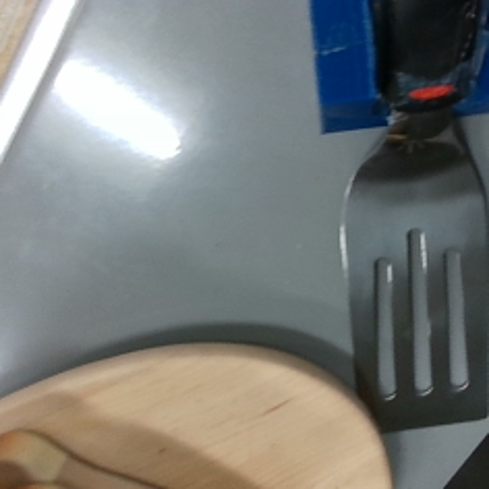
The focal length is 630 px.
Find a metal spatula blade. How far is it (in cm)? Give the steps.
Location: (415, 231)
Edges: (348, 281), (487, 274)
Span in pixels = sqrt((487 - 348)^2 + (281 - 274)^2) = 139 px
True span: about 4.2 cm
Depth = focal length * true span / span in pixels = 630 * 4.2 / 139 = 19.0 cm
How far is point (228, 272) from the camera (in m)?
0.19
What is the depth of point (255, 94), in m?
0.17
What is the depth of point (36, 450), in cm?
17.8
